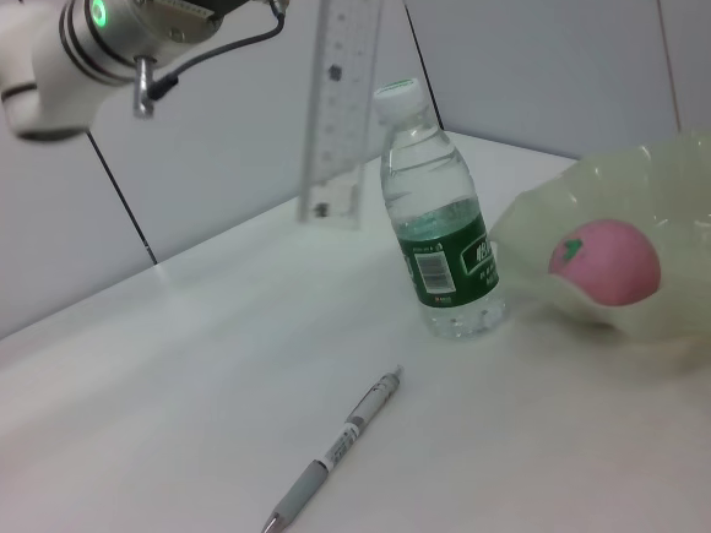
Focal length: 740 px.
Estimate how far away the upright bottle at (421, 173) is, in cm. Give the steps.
True size ≈ 17.9 cm
Edges: (392, 83), (475, 333)
Size in pixels = sqrt((475 - 392)^2 + (333 - 83)^2) = 263 px
Depth = focal length * true size / size in pixels = 740 * 17.9 / 263 = 50.4 cm
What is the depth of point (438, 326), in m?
0.519
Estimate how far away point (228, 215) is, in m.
0.899
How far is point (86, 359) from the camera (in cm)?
70.0
